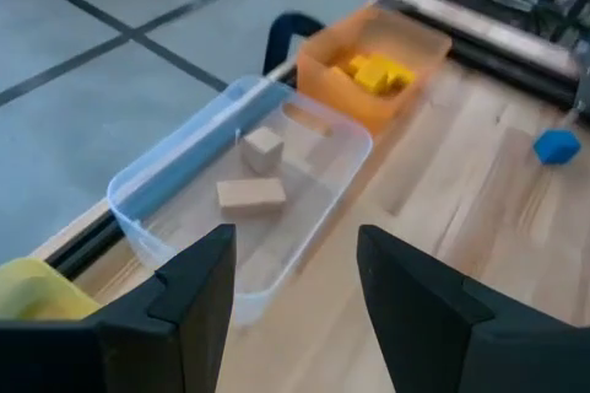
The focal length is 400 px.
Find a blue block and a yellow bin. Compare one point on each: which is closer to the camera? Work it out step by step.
Blue block: at (557, 146), depth ≈ 45.0 cm
Yellow bin: at (26, 292), depth ≈ 26.8 cm
Depths: 26.8 < 45.0
Closer to the camera: yellow bin
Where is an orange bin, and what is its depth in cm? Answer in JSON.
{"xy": [375, 31], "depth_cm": 54.6}
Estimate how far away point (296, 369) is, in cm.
28.8
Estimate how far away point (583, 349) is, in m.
0.043
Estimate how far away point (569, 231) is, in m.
0.404
